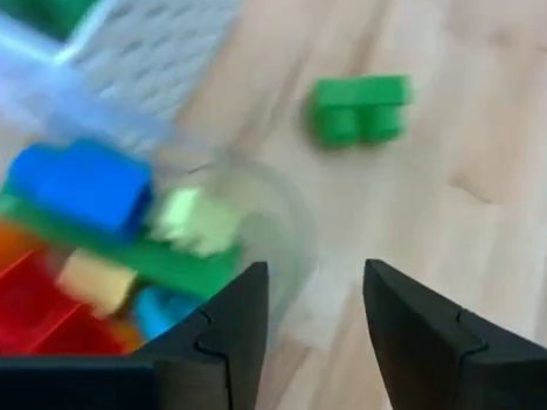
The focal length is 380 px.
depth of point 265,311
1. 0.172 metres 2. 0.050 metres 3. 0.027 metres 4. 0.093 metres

4

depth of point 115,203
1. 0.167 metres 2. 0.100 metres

1

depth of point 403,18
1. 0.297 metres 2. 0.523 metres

1

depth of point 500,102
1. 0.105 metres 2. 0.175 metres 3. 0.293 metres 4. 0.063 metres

3

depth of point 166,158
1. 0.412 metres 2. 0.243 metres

2

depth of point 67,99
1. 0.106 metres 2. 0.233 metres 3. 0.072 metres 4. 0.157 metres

4

